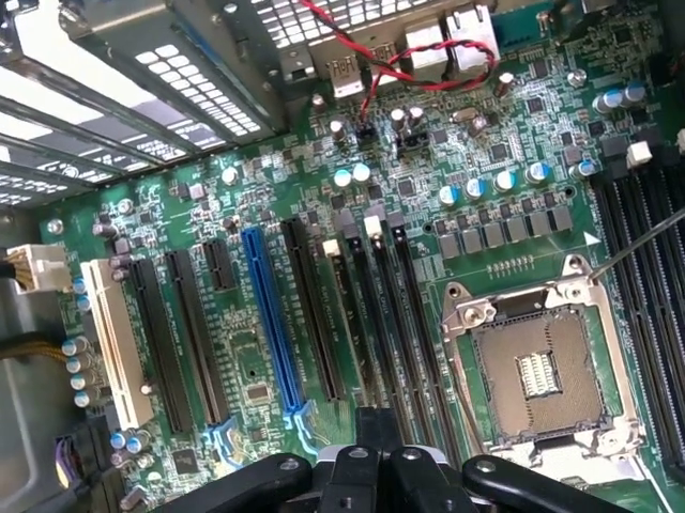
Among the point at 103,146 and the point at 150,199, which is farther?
the point at 150,199

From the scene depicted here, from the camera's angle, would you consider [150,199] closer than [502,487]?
No

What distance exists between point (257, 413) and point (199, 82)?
15.6 centimetres

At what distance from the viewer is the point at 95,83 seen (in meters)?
0.128

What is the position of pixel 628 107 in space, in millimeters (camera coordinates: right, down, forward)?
(131, -70, 190)

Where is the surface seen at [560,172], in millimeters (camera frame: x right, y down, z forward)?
(102, -41, 195)

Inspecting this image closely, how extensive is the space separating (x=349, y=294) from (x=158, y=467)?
138 mm

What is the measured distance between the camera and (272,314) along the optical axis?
20.1 cm

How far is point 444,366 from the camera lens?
7.95 inches

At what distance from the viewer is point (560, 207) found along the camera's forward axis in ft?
0.619

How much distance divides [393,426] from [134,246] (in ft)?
0.552

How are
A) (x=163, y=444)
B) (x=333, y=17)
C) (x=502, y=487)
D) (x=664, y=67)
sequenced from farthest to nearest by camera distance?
(x=163, y=444) > (x=664, y=67) > (x=333, y=17) > (x=502, y=487)

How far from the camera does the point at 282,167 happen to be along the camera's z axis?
0.210m

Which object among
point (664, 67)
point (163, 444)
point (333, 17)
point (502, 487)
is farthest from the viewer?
point (163, 444)

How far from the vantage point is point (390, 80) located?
0.621ft

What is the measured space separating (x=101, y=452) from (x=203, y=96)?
18.3cm

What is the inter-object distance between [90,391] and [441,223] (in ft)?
0.654

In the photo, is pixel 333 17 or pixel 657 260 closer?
pixel 333 17

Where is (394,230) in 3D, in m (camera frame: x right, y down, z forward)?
(0.024, -0.014, 0.189)

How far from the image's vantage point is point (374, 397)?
0.673 feet

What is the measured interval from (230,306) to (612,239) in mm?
183

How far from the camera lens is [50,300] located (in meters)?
0.222

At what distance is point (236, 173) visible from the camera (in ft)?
0.696
